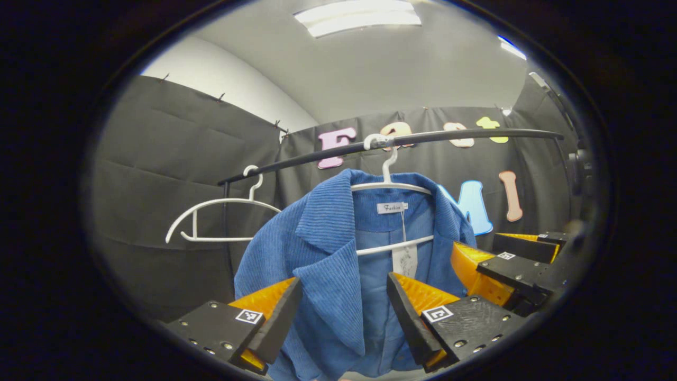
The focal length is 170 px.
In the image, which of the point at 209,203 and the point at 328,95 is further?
the point at 328,95

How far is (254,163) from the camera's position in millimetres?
1087

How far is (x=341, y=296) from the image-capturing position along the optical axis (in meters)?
0.13

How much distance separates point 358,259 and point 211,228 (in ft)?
2.94

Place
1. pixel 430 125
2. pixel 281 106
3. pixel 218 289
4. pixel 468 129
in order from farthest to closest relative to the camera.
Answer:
pixel 281 106 > pixel 430 125 > pixel 218 289 > pixel 468 129

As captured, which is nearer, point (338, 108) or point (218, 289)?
point (218, 289)

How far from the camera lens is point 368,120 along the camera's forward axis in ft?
3.63

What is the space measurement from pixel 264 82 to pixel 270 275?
234.1 cm

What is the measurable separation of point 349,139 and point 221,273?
1266 mm

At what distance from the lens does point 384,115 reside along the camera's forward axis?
3.528 feet

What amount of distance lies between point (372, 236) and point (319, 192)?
107 mm

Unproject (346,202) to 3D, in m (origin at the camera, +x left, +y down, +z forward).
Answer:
(-0.009, 0.012, 0.180)

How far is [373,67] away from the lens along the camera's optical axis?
154.5cm

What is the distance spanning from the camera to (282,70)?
1.53m

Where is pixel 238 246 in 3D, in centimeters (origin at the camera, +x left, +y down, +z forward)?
(60.7, 37.4, 85.5)

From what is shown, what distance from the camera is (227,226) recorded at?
42.8 cm

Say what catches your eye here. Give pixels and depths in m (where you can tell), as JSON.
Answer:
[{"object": "white plastic hanger", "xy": [390, 184]}, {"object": "blue corduroy jacket", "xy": [339, 253], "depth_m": 0.157}, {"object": "black metal rail", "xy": [423, 138], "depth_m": 0.239}]

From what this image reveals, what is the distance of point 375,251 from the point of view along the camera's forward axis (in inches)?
8.44
